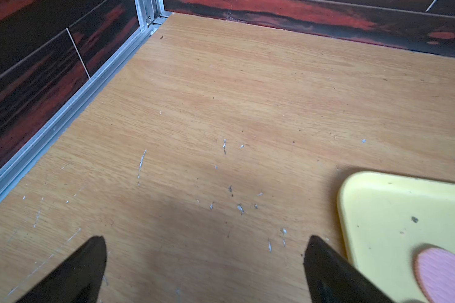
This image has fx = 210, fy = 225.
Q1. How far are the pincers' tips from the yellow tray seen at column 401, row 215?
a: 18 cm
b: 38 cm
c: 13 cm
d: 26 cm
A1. a: 18 cm

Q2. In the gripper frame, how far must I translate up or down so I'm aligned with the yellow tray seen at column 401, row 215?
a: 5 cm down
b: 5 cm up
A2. a: 5 cm down

